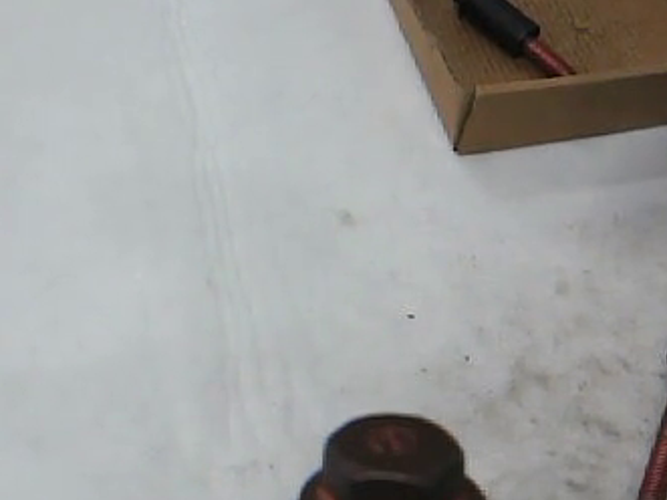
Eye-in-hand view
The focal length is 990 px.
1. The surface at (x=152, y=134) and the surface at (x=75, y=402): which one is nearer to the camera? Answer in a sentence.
From the camera's viewpoint, the closer of the surface at (x=152, y=134) and the surface at (x=75, y=402) is the surface at (x=75, y=402).
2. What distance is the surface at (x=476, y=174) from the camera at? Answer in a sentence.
The surface at (x=476, y=174) appears at a camera distance of 17.4 inches.
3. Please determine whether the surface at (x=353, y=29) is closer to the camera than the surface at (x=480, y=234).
No
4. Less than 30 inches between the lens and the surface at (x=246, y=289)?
Yes
